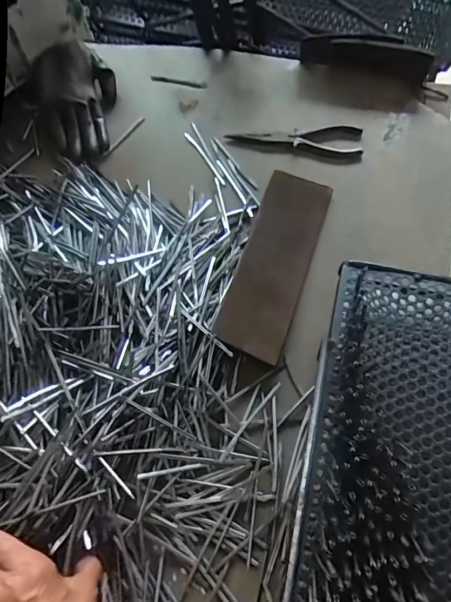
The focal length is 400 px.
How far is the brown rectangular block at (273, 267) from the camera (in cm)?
50.0
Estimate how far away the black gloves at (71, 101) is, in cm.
58.2
